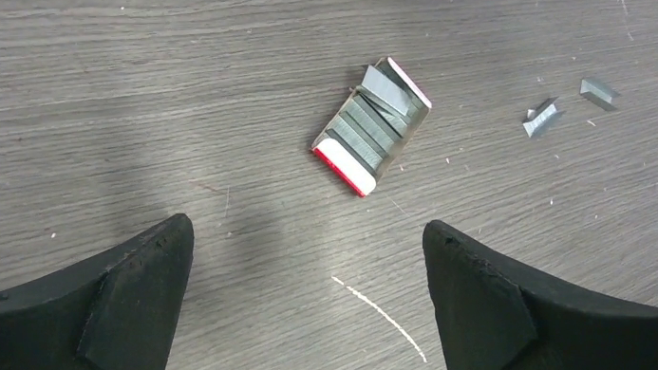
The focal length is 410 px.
Quick one: depth of the open white-and-red box at [372, 127]?
a: 0.90 m
b: 0.45 m
c: 0.22 m
Answer: c: 0.22 m
How wide must the gripper open to fit around the open white-and-red box at [372, 127]?
a: 0.02 m
b: 0.04 m
c: 0.01 m
Answer: b: 0.04 m
